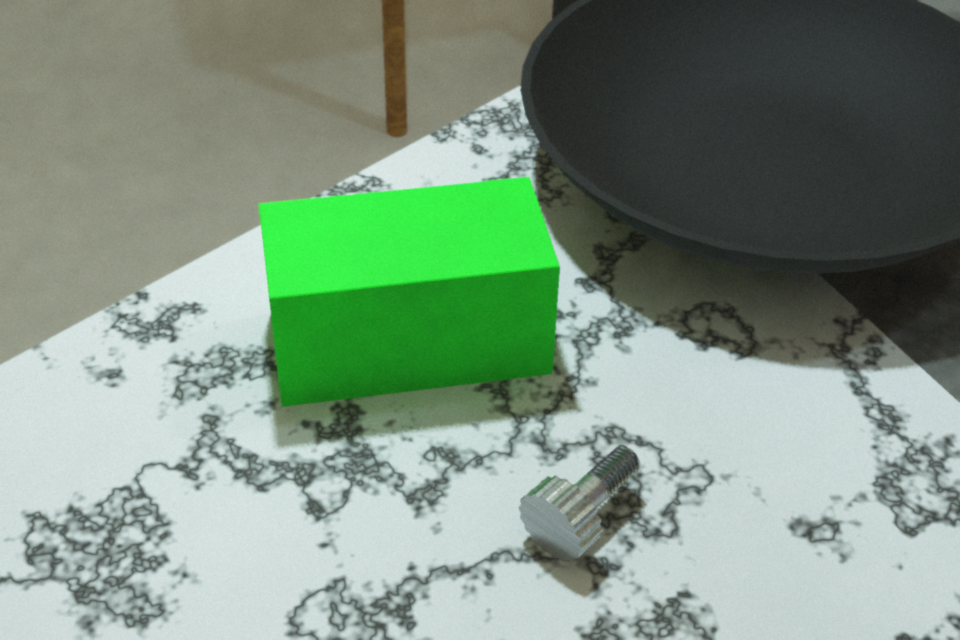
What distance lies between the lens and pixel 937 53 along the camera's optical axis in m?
0.46

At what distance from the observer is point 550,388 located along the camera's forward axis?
37.4 centimetres

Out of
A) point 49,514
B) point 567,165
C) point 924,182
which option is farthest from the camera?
point 924,182

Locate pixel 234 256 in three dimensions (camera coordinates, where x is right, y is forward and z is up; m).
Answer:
(-0.072, 0.411, 0.019)

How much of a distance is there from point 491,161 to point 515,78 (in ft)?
5.11

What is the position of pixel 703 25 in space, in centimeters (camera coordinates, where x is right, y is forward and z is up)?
(7.6, 47.7, 10.0)

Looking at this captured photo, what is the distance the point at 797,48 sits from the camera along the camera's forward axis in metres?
0.47

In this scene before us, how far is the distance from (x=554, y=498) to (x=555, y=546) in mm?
14

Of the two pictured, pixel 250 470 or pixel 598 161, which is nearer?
pixel 250 470

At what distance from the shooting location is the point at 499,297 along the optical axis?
355mm

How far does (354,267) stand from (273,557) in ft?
0.24

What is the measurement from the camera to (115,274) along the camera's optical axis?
166.0cm

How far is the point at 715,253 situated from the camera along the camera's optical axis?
0.38m

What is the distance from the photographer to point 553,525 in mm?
325

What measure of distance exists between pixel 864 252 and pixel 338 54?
67.41 inches

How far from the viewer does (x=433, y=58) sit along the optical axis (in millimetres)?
2010

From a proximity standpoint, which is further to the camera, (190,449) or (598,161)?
(598,161)

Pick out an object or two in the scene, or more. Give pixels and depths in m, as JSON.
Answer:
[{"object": "bolt", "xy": [573, 507], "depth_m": 0.321}, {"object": "block", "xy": [409, 289], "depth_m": 0.347}]
